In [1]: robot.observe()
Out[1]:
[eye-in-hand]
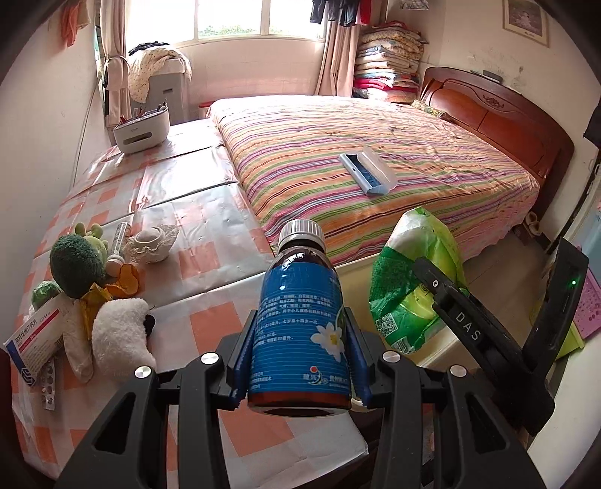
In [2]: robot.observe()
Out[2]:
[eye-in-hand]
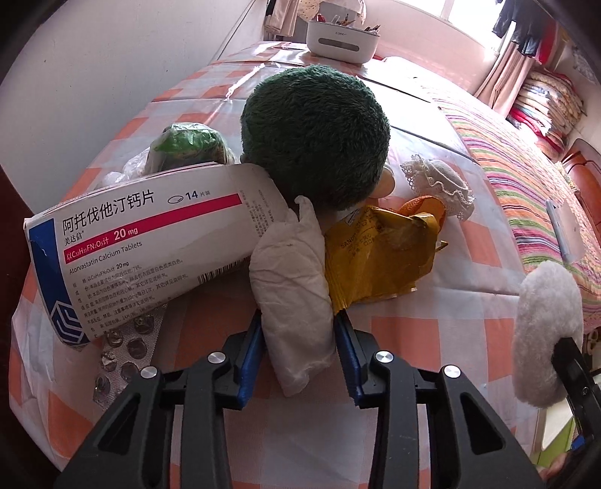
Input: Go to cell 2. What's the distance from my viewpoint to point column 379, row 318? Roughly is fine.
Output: 5 in
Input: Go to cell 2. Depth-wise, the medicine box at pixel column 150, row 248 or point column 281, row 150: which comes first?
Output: the medicine box at pixel column 150, row 248
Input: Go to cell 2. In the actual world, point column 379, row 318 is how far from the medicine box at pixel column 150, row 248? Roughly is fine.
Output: 5 in
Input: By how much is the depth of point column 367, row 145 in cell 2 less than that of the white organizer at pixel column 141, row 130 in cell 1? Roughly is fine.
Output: 17 in
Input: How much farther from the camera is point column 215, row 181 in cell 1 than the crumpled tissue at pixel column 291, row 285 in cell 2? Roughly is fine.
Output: 14 in
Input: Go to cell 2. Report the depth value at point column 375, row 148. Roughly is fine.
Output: 4 in
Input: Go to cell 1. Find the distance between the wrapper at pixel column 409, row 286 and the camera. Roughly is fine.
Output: 7 in
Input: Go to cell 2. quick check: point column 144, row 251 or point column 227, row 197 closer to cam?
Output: point column 144, row 251
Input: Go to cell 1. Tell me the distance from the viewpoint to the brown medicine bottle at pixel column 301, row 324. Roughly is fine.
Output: 3 in
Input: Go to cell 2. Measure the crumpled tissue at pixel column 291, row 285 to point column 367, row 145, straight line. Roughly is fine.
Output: 3 in
